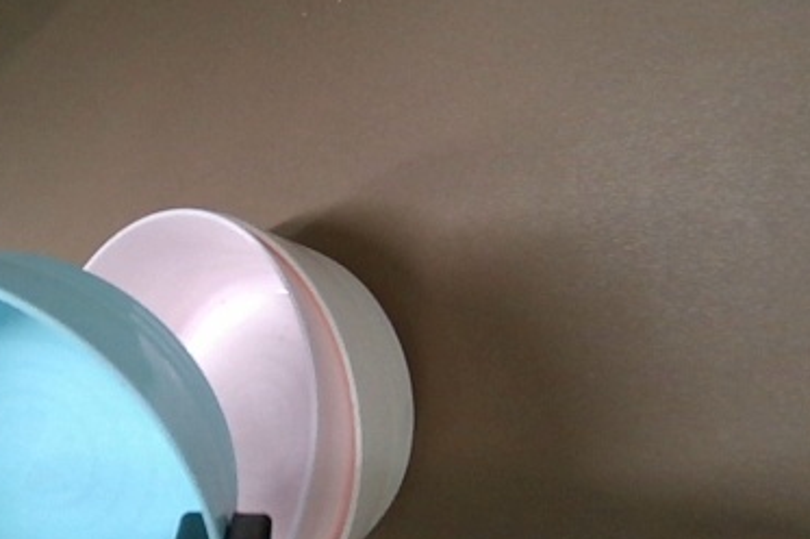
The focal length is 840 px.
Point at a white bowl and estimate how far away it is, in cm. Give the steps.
Location: (374, 390)
Endpoints: (188, 210), (375, 526)
Size in pixels = √((375 − 188)² + (526 − 210)²) = 367 px
Actual size ≈ 10.2 cm
Distance from the camera = focal length × actual size ÷ size in pixels = 840 × 10.2 ÷ 367 = 23.3 cm
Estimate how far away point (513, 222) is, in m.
0.229
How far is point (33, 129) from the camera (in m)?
0.375
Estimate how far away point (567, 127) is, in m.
0.220
